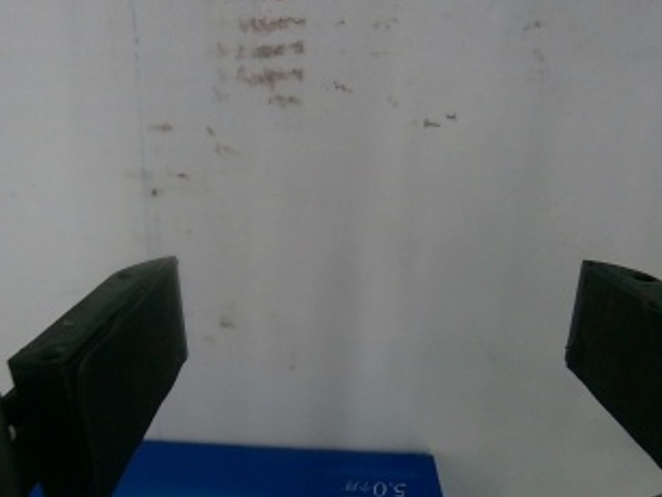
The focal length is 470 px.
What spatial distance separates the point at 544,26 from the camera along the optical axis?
0.676ft

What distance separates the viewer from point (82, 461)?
63 mm

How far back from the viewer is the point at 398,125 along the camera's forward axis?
21.9cm

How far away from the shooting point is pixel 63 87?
0.218 m

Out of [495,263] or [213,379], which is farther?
[213,379]

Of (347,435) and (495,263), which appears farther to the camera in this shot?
(347,435)

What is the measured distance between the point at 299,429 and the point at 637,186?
216 mm

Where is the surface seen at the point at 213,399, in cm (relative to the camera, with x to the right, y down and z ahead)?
(-6.6, 8.5, 26.1)

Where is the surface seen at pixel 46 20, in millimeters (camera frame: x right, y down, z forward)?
(-130, -104, 211)

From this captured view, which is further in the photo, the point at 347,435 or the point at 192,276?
the point at 347,435

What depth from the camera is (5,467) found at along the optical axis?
5.1 centimetres

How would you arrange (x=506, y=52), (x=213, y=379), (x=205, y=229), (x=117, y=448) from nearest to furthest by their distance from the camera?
(x=117, y=448) < (x=506, y=52) < (x=205, y=229) < (x=213, y=379)

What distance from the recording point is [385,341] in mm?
249

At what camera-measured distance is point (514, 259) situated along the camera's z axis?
235mm

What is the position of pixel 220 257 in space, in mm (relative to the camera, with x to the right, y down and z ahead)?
(-57, 4, 239)

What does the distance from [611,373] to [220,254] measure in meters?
0.189

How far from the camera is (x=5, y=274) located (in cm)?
24.4

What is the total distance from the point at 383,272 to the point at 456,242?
3.9 centimetres

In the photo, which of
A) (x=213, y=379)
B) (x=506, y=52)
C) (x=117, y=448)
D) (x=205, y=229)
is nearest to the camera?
(x=117, y=448)

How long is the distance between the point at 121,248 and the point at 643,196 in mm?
261

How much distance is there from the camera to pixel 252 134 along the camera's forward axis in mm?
222

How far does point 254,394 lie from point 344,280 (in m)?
0.084

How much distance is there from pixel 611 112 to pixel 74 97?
0.825ft
